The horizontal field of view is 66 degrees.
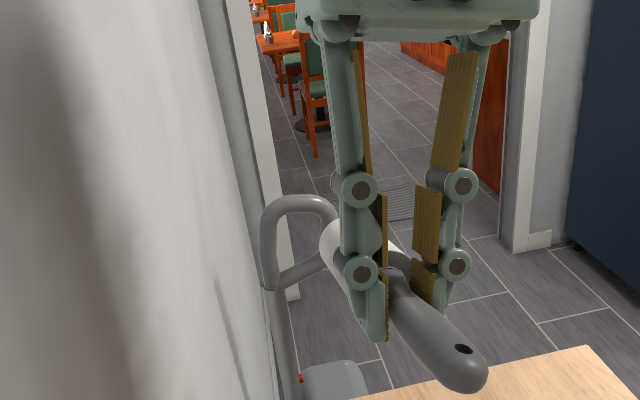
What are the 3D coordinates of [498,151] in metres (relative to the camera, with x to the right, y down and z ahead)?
(0.990, -0.269, 2.732)

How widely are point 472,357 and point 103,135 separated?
0.945 feet

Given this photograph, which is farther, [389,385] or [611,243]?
[611,243]

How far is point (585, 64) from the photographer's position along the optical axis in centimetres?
197.0

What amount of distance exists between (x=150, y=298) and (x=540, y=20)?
188.8 cm

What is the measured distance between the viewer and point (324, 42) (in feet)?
0.883

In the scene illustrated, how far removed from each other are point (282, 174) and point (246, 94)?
1.680m

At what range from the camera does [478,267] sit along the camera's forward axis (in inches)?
89.59

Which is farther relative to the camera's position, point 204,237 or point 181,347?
point 204,237

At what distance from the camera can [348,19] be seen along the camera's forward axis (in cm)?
24.0

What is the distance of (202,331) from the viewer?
599mm

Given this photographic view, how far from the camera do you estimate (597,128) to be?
6.390ft

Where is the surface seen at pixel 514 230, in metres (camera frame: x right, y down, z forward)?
(0.895, 0.140, 2.268)

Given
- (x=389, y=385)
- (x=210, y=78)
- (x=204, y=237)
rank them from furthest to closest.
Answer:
(x=389, y=385), (x=210, y=78), (x=204, y=237)

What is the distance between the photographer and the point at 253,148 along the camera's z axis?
188.2cm

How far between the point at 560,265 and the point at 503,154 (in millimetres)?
561

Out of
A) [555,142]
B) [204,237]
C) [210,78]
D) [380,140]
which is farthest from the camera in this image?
[380,140]

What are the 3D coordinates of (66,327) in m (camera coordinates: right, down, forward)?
(-0.124, 0.063, 0.242)

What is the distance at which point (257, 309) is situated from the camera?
169.3cm

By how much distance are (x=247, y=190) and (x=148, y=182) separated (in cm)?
149.4

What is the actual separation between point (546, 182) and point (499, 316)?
65.2 centimetres

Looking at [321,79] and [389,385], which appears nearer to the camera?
[389,385]

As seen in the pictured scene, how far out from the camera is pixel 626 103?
1.773 metres
